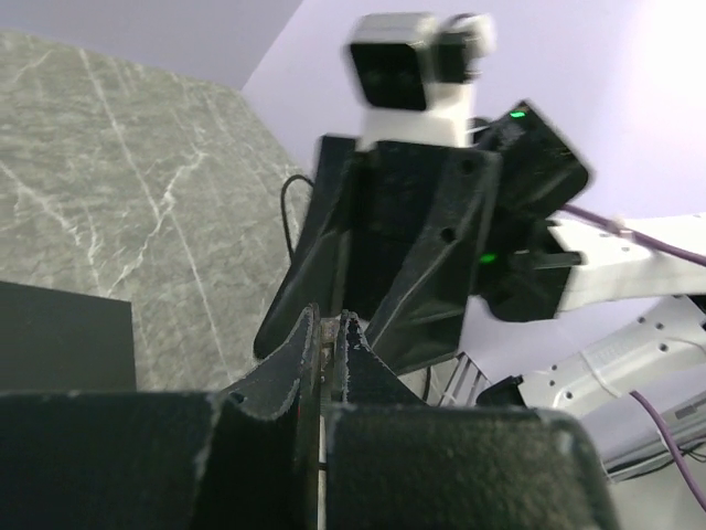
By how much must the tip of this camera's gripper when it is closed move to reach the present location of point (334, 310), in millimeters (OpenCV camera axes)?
(-3, 5, 77)

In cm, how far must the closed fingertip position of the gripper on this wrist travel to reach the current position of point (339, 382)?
6.5

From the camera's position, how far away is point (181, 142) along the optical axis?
24.38 inches

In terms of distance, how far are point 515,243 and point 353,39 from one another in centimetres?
17.3

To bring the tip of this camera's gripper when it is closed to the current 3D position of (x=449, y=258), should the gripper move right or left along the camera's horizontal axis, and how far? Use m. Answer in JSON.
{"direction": "right", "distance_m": 0.049}

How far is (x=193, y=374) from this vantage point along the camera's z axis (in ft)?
1.283

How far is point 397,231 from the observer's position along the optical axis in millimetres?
226

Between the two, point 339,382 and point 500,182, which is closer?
point 339,382

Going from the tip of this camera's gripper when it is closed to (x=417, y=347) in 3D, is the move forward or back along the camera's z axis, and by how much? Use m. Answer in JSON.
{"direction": "forward", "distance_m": 0.046}

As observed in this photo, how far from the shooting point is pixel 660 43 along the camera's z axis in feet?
1.994

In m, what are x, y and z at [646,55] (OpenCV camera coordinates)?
(0.427, -0.306, 0.617)

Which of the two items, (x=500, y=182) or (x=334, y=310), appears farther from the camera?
(x=500, y=182)

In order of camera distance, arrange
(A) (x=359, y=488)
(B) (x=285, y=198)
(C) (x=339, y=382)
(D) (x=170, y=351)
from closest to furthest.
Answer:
(A) (x=359, y=488)
(C) (x=339, y=382)
(D) (x=170, y=351)
(B) (x=285, y=198)

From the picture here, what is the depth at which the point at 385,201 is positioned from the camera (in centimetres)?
22.7

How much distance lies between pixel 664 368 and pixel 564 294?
0.186m

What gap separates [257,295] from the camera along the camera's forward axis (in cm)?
52.2

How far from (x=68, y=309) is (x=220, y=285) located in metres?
0.181

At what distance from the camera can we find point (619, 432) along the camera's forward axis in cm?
75.2

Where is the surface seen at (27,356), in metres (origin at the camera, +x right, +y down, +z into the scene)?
(-0.214, 0.058, 0.281)

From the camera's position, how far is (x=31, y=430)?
0.032 metres

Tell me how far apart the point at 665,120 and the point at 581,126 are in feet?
0.357

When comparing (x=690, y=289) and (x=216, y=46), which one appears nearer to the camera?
(x=690, y=289)

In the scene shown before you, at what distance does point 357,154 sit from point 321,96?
26.63 inches

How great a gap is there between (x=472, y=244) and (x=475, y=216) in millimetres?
13

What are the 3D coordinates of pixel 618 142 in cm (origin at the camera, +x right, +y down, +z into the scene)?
(40.9, -19.1, 65.4)

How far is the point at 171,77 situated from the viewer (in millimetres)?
723

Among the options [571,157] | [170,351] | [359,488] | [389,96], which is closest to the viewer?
[359,488]
